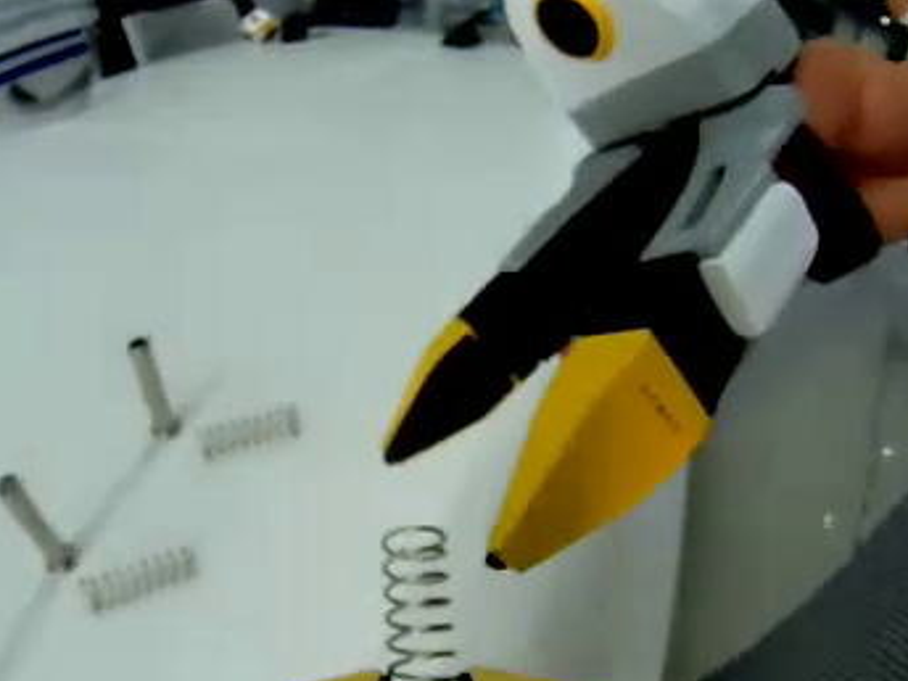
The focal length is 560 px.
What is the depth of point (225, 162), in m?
0.540
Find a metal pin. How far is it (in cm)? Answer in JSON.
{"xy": [59, 555], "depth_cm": 20.6}
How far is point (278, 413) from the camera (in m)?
0.276
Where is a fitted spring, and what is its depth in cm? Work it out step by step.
Location: (281, 423)
Edges: (201, 445), (298, 418)
Size in the image = √((298 − 201)² + (445 − 418)²) = 101 px
True size ≈ 5.0 cm
Distance = focal length × true size ÷ size in the image = 560 × 5.0 ÷ 101 = 27.7 cm
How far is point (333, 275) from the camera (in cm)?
38.2
